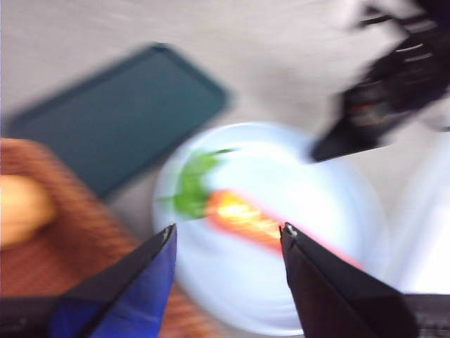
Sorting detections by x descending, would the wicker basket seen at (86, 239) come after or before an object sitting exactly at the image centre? After
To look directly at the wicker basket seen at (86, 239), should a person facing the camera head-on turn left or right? Right
